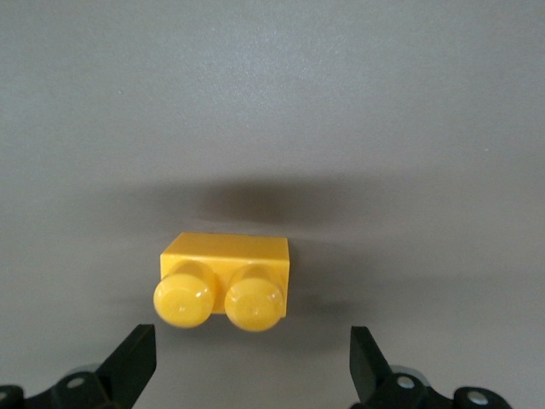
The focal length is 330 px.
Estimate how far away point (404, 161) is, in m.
0.182
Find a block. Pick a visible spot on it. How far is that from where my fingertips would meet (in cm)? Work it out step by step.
Where the fingertips would meet: pixel (254, 333), depth: about 16.4 cm
Block: pixel (233, 276), depth: about 16.1 cm
Forward = object depth - fingertip depth = 16.1 - 16.4 = -0.3 cm
Right of the fingertips: about -1.0 cm
Down from the fingertips: about -2.9 cm
Straight-line distance = sqrt(forward^2 + right^2 + down^2) = sqrt((-0.3)^2 + (-1.0)^2 + (-2.9)^2) = 3.1 cm
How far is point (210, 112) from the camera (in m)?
0.175
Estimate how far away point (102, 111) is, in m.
0.174
